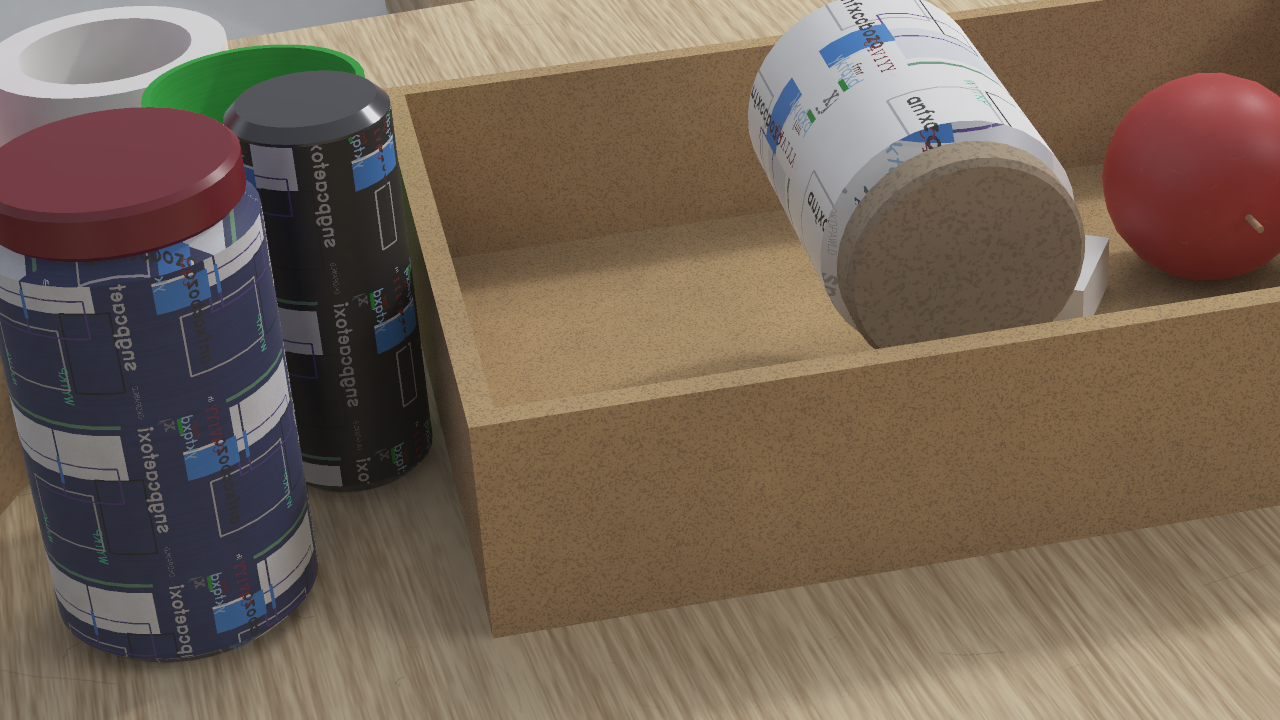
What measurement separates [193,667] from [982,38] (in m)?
0.41

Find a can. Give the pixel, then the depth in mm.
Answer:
(339,272), 731 mm

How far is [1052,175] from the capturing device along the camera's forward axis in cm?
70.9

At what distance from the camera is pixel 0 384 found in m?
0.77

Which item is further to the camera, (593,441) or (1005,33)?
(1005,33)

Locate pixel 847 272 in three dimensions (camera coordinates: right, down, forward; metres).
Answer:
(0.064, -0.027, 0.711)

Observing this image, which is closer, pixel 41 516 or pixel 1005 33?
pixel 41 516

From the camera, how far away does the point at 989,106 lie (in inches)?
28.50

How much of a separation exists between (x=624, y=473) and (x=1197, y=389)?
0.18m

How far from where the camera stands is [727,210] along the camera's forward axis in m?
0.93

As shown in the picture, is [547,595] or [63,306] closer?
[63,306]

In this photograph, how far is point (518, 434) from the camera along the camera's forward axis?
2.184 feet

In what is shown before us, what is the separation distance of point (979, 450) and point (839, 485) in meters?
0.04

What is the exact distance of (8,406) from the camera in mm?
775

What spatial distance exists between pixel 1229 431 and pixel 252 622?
0.31m

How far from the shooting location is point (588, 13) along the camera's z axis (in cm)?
114.7

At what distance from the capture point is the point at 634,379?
823 mm

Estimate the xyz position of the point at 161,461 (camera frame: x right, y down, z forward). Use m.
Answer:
(-0.137, 0.029, 0.657)
